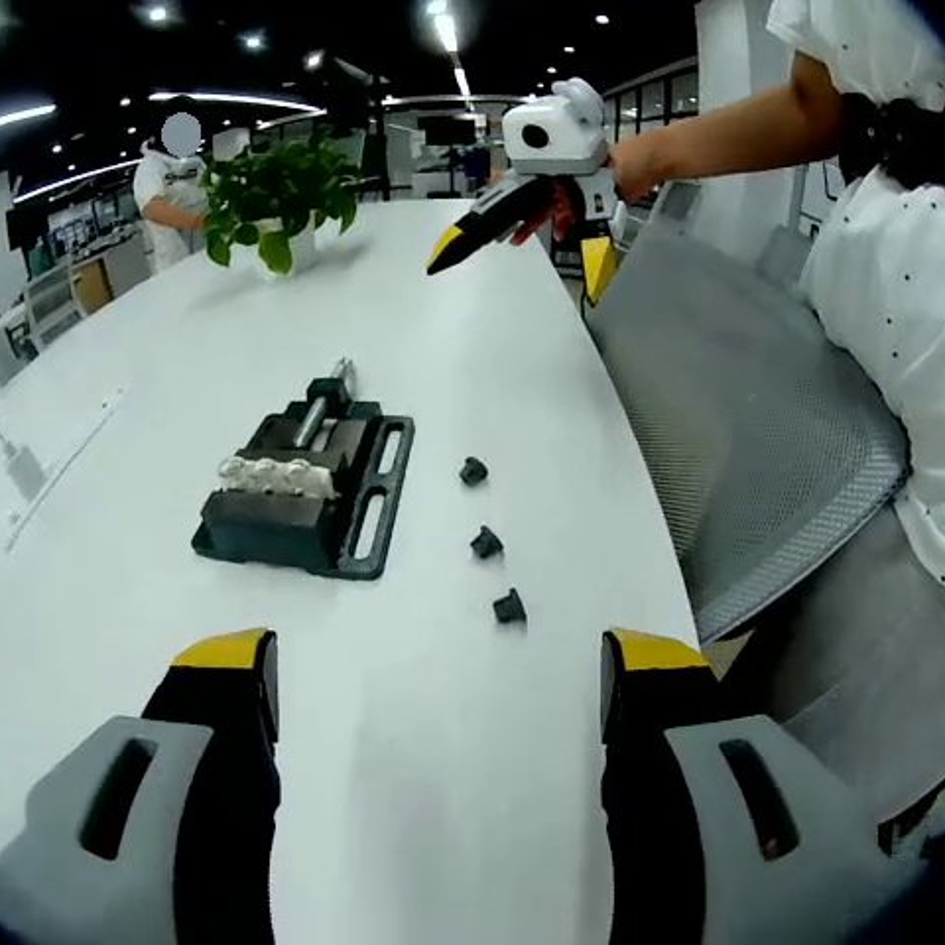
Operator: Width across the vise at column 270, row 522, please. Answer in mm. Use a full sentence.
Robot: The vise at column 270, row 522 is roughly 113 mm across.
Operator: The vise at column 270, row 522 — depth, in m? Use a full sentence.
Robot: From the lens, the vise at column 270, row 522 is about 0.217 m away.
